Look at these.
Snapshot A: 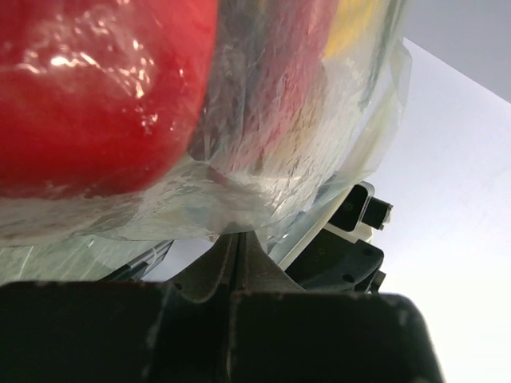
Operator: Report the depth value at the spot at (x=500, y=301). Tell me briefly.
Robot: 31.1 inches or so.
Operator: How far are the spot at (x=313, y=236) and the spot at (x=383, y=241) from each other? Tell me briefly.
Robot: About 24.8 inches.
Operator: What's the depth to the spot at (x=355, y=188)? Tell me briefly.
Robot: Looks like 10.1 inches.
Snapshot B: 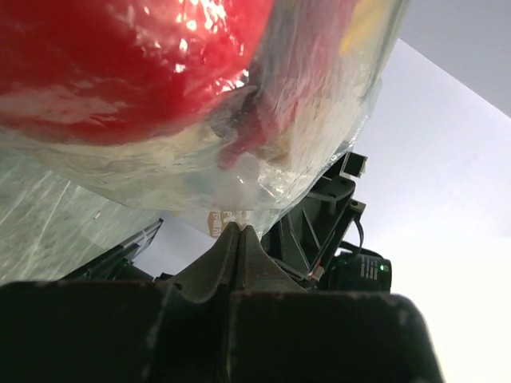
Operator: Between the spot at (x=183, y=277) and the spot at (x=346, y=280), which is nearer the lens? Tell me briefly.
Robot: That would be the spot at (x=183, y=277).
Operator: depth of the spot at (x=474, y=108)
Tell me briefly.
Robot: Looks like 32.0 inches.
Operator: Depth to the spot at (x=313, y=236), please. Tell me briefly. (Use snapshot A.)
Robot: The spot at (x=313, y=236) sits about 8.9 inches away.
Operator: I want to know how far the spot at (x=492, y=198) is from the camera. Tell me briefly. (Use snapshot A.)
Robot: Looks like 30.4 inches.
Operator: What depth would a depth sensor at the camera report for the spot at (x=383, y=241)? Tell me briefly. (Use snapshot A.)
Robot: Depth: 30.9 inches.
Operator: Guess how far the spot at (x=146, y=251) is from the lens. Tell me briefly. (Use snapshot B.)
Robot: Maybe 31.5 inches.
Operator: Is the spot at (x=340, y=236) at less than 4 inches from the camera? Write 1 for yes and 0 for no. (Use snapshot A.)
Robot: 0
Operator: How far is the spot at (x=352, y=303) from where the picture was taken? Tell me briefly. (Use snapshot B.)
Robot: About 1.3 inches from the camera.
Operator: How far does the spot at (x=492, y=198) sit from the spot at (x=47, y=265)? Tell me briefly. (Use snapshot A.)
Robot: About 36.4 inches apart.
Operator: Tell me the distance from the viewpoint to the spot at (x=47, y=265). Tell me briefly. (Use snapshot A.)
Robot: Roughly 9.4 inches.
